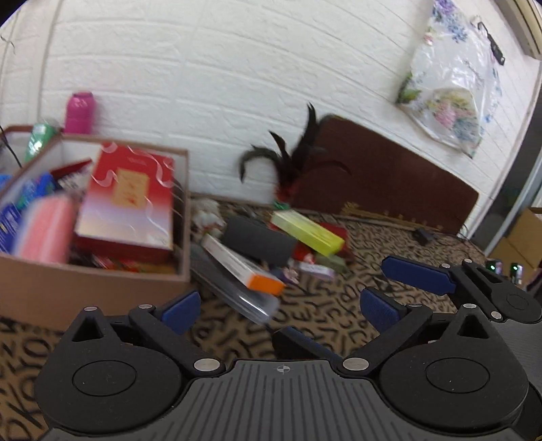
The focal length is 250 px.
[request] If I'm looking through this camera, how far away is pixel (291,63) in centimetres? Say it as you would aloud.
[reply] forty-four centimetres
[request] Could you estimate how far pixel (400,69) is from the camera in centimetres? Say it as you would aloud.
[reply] forty-nine centimetres
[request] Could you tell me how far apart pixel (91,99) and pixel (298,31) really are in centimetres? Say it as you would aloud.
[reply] forty-three centimetres
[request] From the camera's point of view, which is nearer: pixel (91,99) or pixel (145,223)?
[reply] pixel (145,223)
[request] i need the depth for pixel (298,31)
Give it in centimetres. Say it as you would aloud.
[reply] forty centimetres
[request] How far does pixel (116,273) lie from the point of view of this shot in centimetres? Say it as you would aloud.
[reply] seventeen centimetres
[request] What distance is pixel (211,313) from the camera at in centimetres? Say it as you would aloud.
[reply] thirty-one centimetres
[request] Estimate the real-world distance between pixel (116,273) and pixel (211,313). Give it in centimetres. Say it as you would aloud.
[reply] sixteen centimetres
